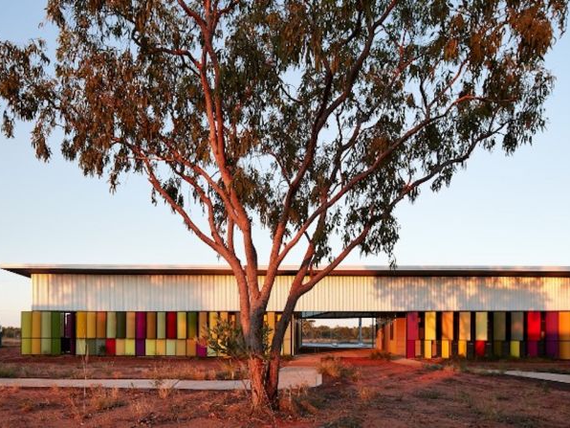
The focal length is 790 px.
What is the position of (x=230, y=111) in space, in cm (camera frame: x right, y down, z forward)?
(-118, -223, 1712)

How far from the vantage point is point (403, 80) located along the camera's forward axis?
17.3 m

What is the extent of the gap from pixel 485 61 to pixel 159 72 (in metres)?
7.03

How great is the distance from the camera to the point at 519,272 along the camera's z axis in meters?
35.4

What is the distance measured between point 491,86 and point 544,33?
1.86m

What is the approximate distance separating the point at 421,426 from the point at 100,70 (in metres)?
10.2

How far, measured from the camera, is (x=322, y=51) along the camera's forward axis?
15.2m

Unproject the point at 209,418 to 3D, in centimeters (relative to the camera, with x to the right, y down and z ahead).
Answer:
(-144, 392, 1508)

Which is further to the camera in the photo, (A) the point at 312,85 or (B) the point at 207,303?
(B) the point at 207,303

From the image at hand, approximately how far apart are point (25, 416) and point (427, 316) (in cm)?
2434

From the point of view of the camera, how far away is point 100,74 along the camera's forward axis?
17428mm

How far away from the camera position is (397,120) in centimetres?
1738

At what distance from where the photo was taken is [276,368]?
1548 centimetres

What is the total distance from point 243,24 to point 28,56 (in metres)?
5.40

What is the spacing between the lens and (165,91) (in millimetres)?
17462

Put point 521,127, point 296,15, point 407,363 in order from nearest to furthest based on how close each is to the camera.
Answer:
point 296,15
point 521,127
point 407,363

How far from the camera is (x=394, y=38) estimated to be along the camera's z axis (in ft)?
56.6

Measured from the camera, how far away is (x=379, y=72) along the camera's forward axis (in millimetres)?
17458

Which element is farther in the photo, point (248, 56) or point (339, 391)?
point (339, 391)

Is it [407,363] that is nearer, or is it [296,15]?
[296,15]

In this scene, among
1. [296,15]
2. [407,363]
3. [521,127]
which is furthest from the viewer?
[407,363]

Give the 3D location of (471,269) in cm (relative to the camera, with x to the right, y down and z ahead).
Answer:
(814, 243, 3449)

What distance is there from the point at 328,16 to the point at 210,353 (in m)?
24.0
